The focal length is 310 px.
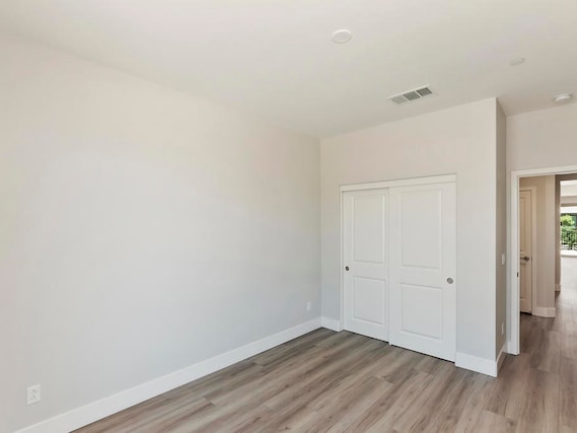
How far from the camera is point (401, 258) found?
3.96 meters

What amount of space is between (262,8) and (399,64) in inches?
49.5

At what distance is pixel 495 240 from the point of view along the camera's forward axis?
3160mm

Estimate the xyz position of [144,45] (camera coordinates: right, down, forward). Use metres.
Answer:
(-1.07, -1.28, 2.30)

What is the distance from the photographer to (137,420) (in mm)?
2526

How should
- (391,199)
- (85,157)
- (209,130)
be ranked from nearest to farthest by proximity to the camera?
(85,157), (209,130), (391,199)

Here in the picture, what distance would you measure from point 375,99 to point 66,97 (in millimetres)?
2815

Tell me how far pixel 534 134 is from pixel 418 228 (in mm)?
1737

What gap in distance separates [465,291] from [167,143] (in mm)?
3532

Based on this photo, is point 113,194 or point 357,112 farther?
point 357,112

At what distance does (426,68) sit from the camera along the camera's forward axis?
2589 millimetres

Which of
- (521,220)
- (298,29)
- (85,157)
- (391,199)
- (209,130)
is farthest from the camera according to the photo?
(521,220)

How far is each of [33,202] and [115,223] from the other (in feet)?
1.84

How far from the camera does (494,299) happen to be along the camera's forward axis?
3.16m

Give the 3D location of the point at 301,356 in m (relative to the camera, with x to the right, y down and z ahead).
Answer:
(0.16, 1.70, 3.71)

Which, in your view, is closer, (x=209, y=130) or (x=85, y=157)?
(x=85, y=157)

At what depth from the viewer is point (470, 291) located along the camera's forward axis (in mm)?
3339

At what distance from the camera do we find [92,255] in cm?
252

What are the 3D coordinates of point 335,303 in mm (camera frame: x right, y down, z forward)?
(712, 1323, 4624)

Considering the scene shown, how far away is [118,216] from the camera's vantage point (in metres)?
2.67

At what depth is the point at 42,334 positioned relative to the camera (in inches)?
89.7

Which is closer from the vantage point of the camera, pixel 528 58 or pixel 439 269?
pixel 528 58

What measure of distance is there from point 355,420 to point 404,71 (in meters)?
2.97
